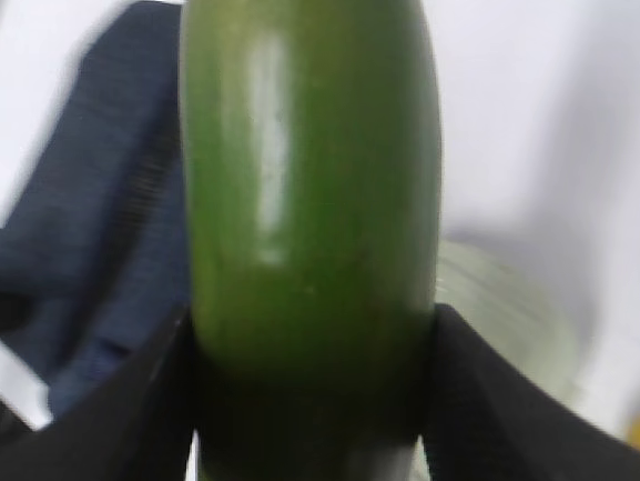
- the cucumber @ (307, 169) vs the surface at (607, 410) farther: the surface at (607, 410)
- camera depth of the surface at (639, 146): 12.6in
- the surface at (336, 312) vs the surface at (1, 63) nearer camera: the surface at (336, 312)
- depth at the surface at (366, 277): 3.4in
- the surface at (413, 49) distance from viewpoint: 3.4in
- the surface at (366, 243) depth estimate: 3.4in
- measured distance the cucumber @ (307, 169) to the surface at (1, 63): 27.1in
